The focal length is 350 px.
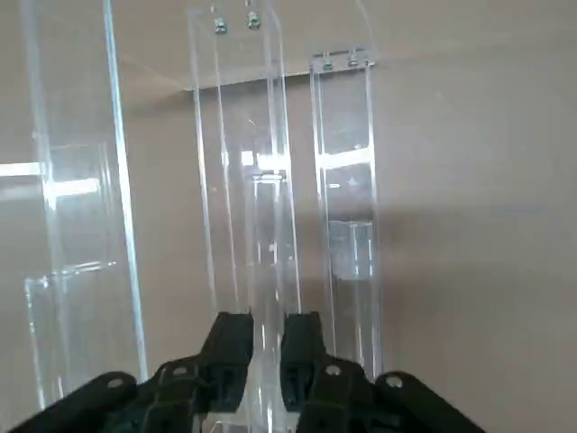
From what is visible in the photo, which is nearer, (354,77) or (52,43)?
(354,77)

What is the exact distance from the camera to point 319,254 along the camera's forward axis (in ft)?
0.964

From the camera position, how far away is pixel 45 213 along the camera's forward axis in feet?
1.136

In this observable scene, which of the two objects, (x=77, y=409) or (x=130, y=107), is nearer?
(x=77, y=409)

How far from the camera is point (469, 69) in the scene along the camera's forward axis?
25.9 cm

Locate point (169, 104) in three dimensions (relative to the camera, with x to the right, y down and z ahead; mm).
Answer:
(-110, -104, 311)

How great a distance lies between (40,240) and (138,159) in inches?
5.56

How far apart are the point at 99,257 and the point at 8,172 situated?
0.136 metres

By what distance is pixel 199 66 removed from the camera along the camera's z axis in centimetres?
30.1

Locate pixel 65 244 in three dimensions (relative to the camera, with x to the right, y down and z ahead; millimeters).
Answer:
(-217, 23, 332)

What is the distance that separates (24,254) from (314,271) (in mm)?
302

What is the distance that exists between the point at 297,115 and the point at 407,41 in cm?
10.2

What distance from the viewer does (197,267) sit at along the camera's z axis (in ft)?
1.046

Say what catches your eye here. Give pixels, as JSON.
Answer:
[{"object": "thermometer", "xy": [269, 362]}]

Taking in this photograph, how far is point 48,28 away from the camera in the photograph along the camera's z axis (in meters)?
0.328

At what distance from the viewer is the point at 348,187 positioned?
0.284 m

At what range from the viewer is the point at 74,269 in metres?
0.331

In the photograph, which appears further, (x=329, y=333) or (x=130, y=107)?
(x=130, y=107)
